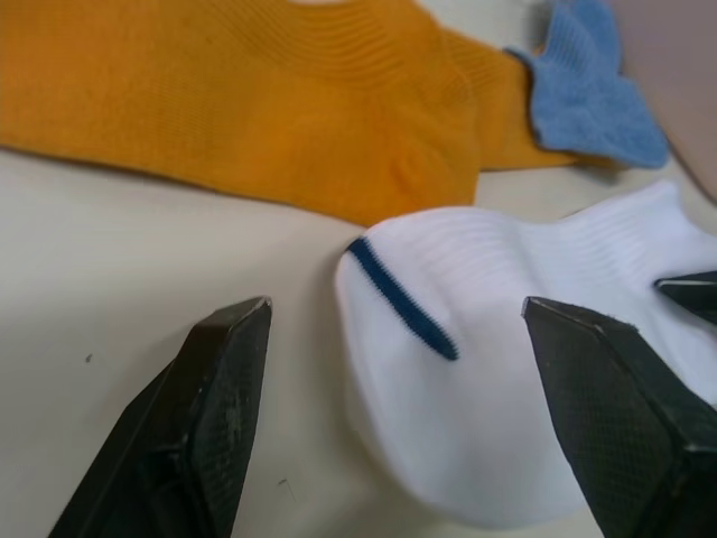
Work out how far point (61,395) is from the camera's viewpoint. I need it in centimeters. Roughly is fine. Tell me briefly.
In this image, the depth of point (61,395) is roughly 8 cm.
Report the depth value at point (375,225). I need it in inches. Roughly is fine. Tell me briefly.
Looking through the camera, point (375,225) is about 5 in away.
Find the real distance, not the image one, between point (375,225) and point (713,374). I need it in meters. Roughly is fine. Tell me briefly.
The direct distance between point (375,225) and point (713,374) works out to 0.17 m.
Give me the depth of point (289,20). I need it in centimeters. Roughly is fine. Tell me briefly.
Relative to the camera, point (289,20) sits at a depth of 14 cm.
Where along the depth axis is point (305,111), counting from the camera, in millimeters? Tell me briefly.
From the viewpoint of this photo, point (305,111) is 132 mm away.
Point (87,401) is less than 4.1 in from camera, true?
Yes
